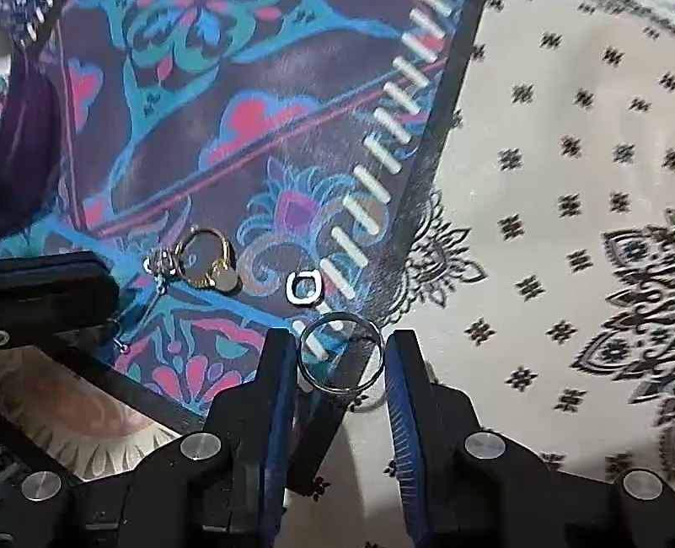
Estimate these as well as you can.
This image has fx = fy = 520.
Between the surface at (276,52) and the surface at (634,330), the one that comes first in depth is the surface at (634,330).
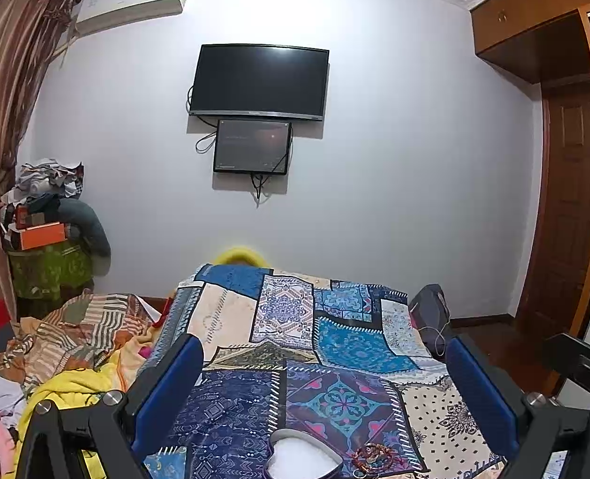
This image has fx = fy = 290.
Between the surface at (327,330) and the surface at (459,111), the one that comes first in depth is the surface at (327,330).
